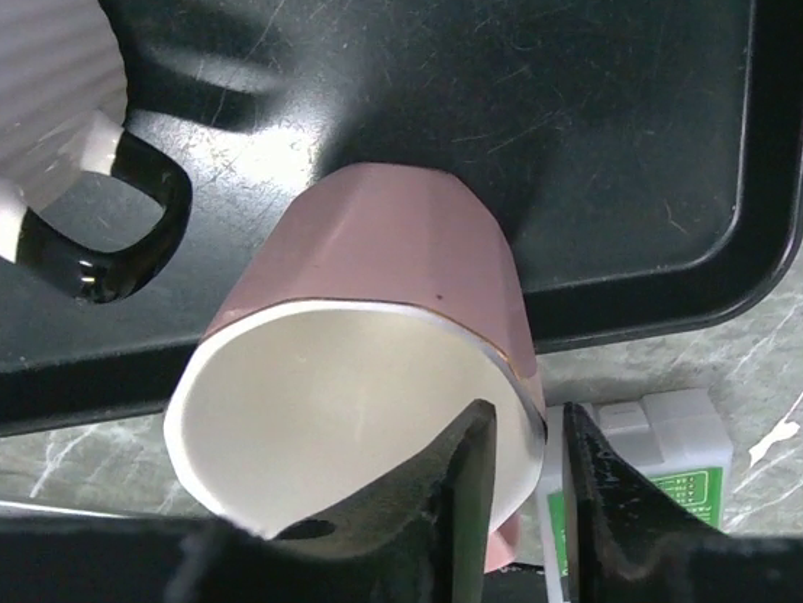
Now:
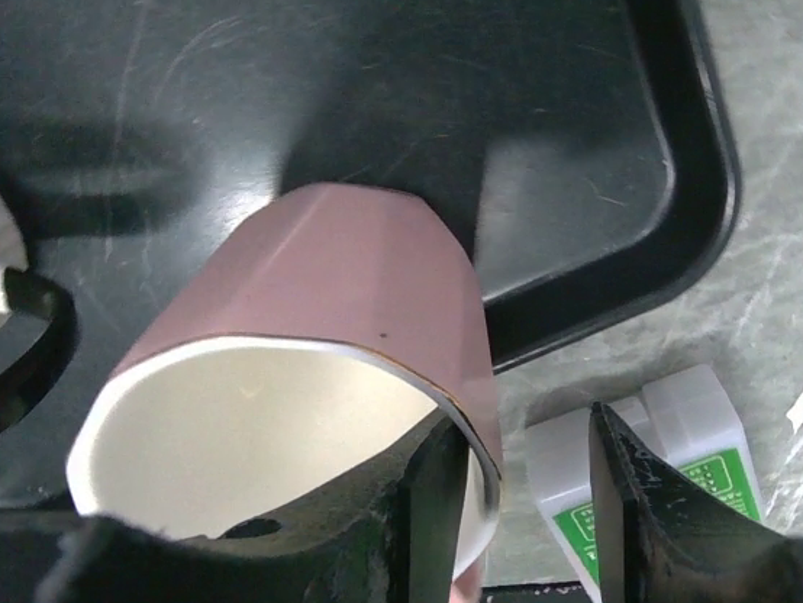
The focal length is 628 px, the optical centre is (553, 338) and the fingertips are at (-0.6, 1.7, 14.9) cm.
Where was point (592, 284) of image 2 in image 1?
[640, 295]
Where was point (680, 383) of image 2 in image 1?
[679, 400]
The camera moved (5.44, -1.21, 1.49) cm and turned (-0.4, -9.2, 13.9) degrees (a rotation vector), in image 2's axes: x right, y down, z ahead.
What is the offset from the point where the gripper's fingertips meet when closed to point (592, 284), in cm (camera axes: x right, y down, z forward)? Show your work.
Match in image 1: (640, 295)
Lens distortion: small
Without the rotation = (640, 295) rotated by (0.4, 9.2, -13.9) degrees = (731, 256)
Shift in x = 731 - 592 = 139 px
Pixels from centre = 731 - 553 = 178 px
Depth = (focal length * move right - pixels from centre * move ahead) / shift = (628 * 5.44 - 178 * 1.49) / 139 = (3416.32 - 265.22) / 139 = 3151.1 / 139 = 22.7 cm
Right of the camera = (x - centre x) * depth / focal length = (592 - 553) * 22.7 / 628 = 1.4 cm
Down from the camera = (y - centre y) * depth / focal length = (284 - 338) * 22.7 / 628 = -2.0 cm
Offset = (right, down, depth) - fingertips = (1.4, -2.0, 22.7) - (-0.6, 1.7, 14.9) = (2.0, -3.7, 7.8) cm
Between the fingers? no
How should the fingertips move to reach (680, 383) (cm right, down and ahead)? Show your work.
Match in image 1: (679, 400)
Lens distortion: small
Without the rotation = (679, 400) rotated by (0.4, 9.2, -13.9) degrees = (799, 352)
Shift in x = 799 - 680 = 119 px
Pixels from centre = 799 - 553 = 246 px
Depth = (focal length * move right - pixels from centre * move ahead) / shift = (628 * 5.44 - 246 * 1.49) / 119 = (3416.32 - 366.54) / 119 = 3049.78 / 119 = 25.6 cm
Right of the camera = (x - centre x) * depth / focal length = (680 - 553) * 25.6 / 628 = 5.2 cm
Down from the camera = (y - centre y) * depth / focal length = (383 - 338) * 25.6 / 628 = 1.8 cm
Offset = (right, down, depth) - fingertips = (5.2, 1.8, 25.6) - (-0.6, 1.7, 14.9) = (5.8, 0.1, 10.7) cm
Between the fingers? no
